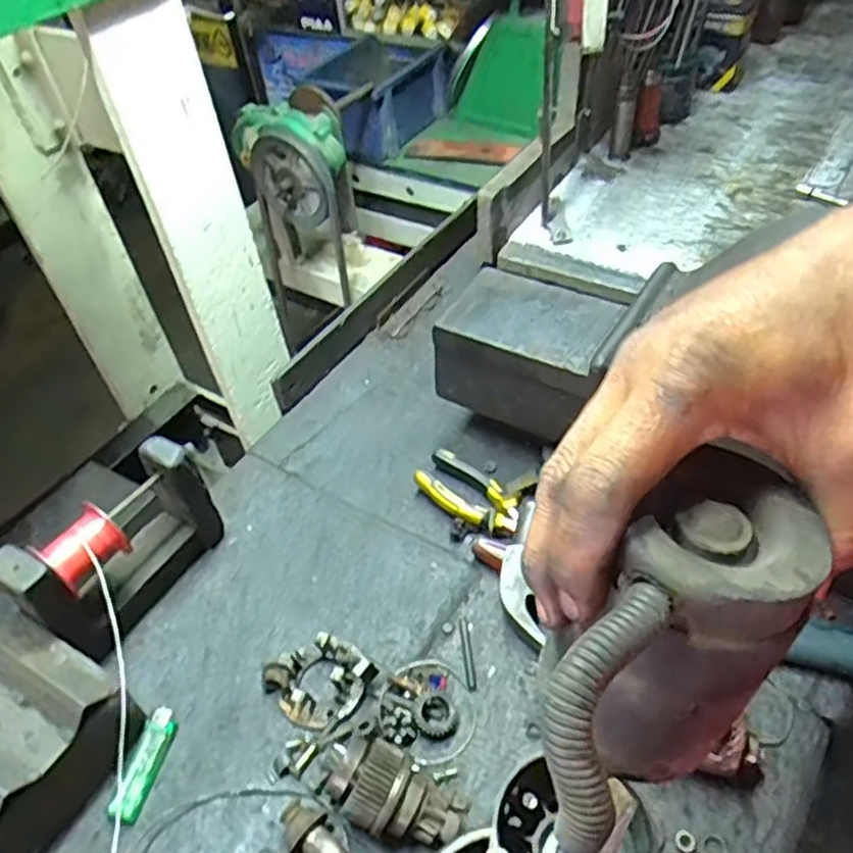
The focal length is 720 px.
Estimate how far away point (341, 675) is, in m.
0.55
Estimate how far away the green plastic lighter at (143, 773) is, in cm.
54.3
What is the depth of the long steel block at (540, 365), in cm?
67.7
